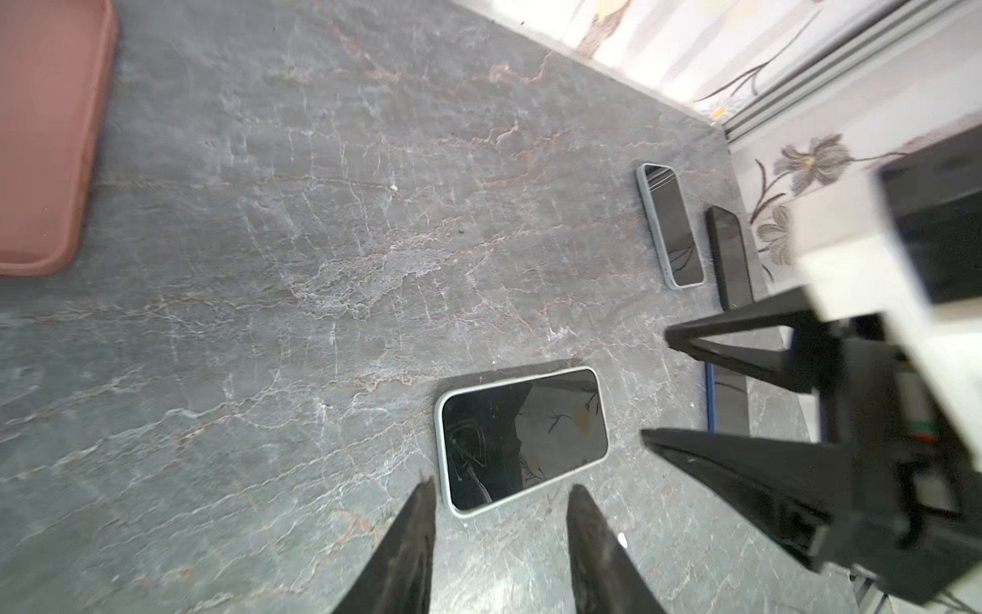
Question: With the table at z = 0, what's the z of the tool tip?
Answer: The tips are 142 mm up.

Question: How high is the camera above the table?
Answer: The camera is at 232 mm.

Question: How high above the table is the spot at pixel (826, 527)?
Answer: It's 176 mm up.

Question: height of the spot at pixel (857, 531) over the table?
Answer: Its height is 183 mm.

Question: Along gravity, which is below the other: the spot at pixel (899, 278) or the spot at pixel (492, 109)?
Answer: It's the spot at pixel (492, 109).

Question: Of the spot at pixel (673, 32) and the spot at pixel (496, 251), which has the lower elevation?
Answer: The spot at pixel (496, 251) is lower.

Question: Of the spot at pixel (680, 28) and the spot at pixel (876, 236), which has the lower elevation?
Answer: The spot at pixel (680, 28) is lower.

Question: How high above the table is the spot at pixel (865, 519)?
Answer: Its height is 186 mm.

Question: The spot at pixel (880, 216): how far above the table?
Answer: Its height is 214 mm.

